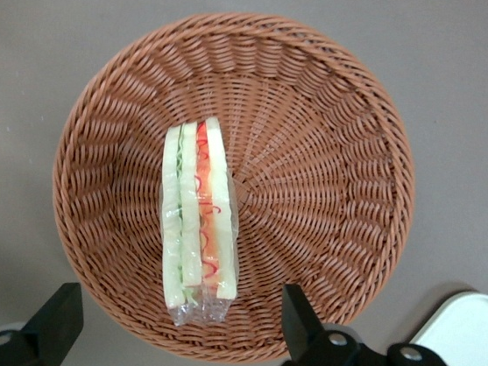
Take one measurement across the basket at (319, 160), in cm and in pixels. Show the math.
Actual span ≈ 28.9 cm
Opposite edges: (74, 267), (392, 104)
Span in pixels = √((392 - 74)² + (267 - 104)²) = 357 px
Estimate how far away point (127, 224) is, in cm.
32.5
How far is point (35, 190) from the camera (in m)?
0.34
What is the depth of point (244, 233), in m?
0.32
